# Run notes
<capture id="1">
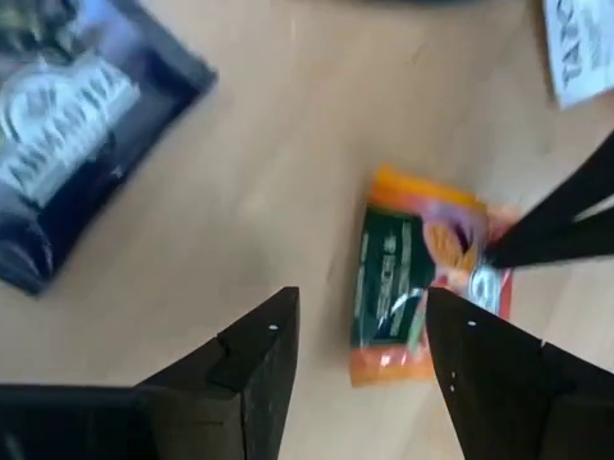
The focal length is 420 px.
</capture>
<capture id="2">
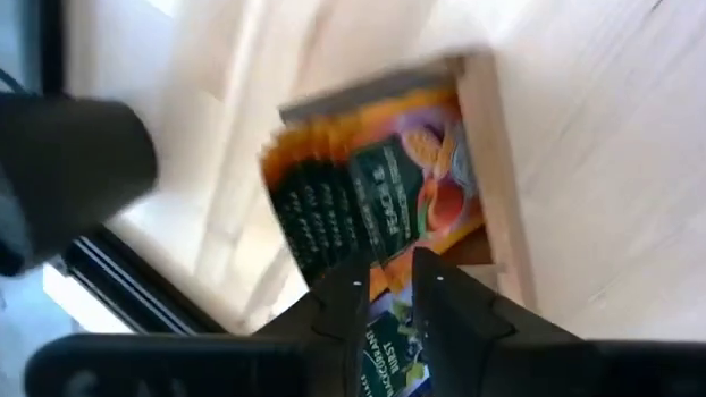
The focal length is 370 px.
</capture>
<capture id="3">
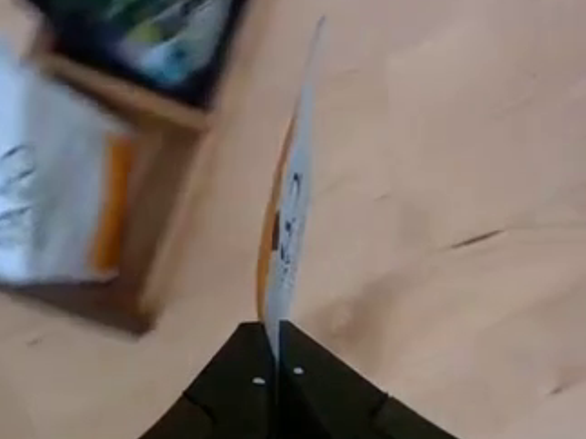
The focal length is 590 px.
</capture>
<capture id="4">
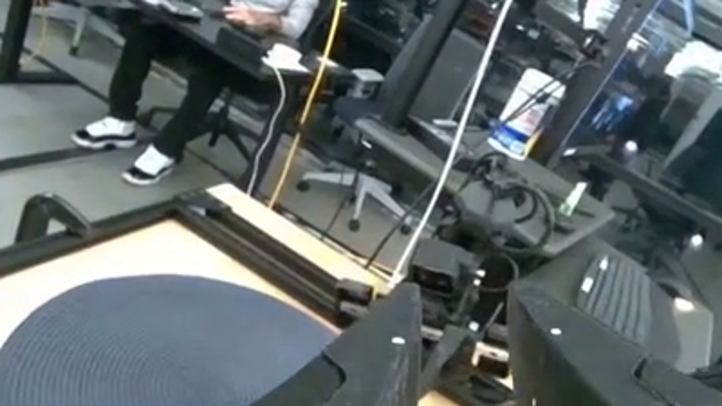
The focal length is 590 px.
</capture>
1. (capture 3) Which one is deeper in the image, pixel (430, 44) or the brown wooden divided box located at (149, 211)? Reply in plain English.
It would be pixel (430, 44).
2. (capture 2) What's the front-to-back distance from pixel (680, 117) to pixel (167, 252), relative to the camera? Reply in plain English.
182 millimetres more distance.
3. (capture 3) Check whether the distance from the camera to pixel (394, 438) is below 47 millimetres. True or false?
False
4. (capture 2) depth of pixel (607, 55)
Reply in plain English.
I'd estimate 141 millimetres.
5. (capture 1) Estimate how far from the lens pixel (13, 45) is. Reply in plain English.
Roughly 83 millimetres.
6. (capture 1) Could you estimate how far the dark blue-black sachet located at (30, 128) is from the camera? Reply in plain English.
It's 84 millimetres away.
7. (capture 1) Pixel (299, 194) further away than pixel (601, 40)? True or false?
False
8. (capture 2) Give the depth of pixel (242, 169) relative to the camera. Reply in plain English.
The camera is 246 millimetres from pixel (242, 169).
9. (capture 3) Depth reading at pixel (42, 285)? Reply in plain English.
Estimated at 194 millimetres.
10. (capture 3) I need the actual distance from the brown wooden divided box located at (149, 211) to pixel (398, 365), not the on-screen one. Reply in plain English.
About 141 millimetres.
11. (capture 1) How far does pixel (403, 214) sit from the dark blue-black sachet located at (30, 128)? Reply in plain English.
Somewhere around 100 millimetres.
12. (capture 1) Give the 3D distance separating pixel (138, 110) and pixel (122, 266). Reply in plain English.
It comes to 36 millimetres.
